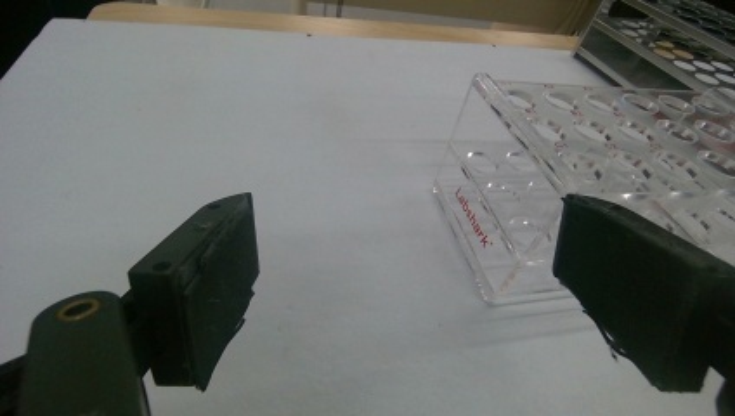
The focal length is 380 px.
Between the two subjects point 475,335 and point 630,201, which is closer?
point 630,201

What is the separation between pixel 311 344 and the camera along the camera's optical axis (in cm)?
14.8

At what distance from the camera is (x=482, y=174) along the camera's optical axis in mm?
194

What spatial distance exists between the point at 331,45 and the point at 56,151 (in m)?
0.229

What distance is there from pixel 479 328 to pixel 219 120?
0.194 meters

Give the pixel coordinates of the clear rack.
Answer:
(597, 174)

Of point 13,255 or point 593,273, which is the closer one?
point 593,273

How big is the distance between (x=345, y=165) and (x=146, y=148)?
11.2 centimetres

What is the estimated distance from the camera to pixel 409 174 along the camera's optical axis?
231 millimetres

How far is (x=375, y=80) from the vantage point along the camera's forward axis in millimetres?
308

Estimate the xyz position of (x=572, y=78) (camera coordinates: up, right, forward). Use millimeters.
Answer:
(131, 208, 379)

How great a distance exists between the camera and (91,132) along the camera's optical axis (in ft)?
0.692

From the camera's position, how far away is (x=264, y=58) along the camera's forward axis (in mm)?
305

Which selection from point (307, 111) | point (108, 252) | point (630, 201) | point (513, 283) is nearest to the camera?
point (630, 201)

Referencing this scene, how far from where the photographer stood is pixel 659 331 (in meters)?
0.068

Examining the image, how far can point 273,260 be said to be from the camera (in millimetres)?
172

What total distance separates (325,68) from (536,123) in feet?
0.657

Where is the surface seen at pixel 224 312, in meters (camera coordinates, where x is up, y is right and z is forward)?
(-0.021, -0.029, 0.076)
